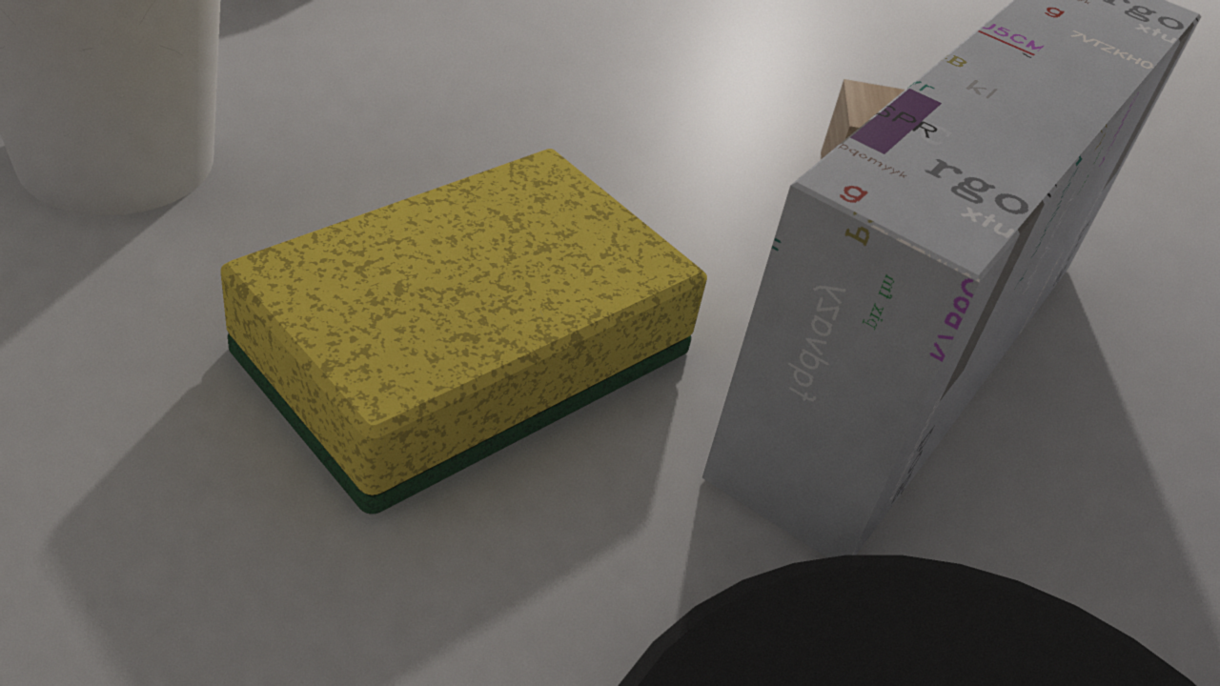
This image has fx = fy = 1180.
Q1. Distance of the box at (930, 256) from the lens? Tell me briefly.
A1. It's about 22.3 centimeters away.

Q2. From where this photo was taken, how far away is the sponge at (457, 321)? Tell me briefly.
A2. Its depth is about 28.2 centimeters.

Q3. Going by depth from the camera, is the point at (1104, 70) the nearer one relative to the point at (669, 4)? True or false?
A3. True

Q4. Could you work out the distance between the point at (1053, 40) and the box at (930, 256)? Tell me briefly.
A4. approx 10.8 centimeters

Q5. From this vantage point, how far off is the point at (1054, 137)? Tell me briefly.
A5. That's 26.1 centimeters.

Q6. Along the viewing direction, how far away is the point at (621, 253)? Tell me briefly.
A6. About 31.0 centimeters from the camera.

